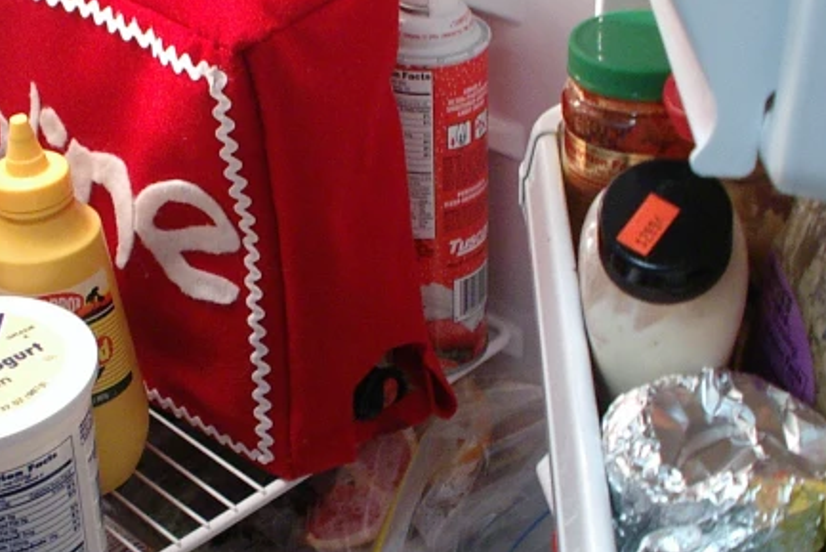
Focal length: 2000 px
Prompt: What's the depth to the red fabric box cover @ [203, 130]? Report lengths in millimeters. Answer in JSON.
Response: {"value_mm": 920}

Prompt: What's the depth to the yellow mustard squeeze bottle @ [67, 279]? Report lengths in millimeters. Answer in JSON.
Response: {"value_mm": 946}

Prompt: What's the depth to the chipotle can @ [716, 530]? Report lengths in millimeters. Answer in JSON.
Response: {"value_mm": 702}

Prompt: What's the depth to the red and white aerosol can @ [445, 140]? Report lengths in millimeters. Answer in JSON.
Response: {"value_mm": 1036}

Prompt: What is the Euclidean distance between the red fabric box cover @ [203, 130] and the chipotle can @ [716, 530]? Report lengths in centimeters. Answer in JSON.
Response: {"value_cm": 32.8}

